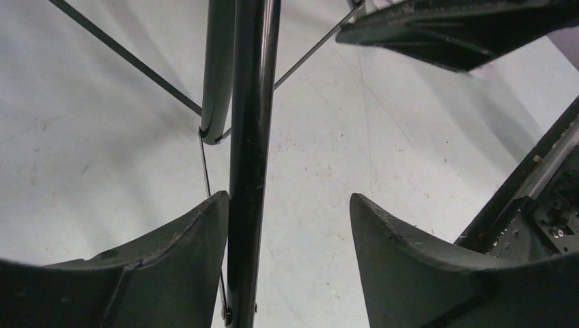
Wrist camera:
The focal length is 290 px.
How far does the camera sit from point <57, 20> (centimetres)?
The camera is 26.7 centimetres from point <57, 20>.

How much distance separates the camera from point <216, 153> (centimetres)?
The depth is 27.1 centimetres.

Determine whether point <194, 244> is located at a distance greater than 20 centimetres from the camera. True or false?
False

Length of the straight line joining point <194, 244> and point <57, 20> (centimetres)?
That's roughly 29.6 centimetres.

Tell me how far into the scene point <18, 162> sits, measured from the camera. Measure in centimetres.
Estimated at 22.2 centimetres.

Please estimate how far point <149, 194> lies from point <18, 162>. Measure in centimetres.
It's about 9.7 centimetres.

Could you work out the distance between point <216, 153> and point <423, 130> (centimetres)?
About 25.1 centimetres, straight-line.

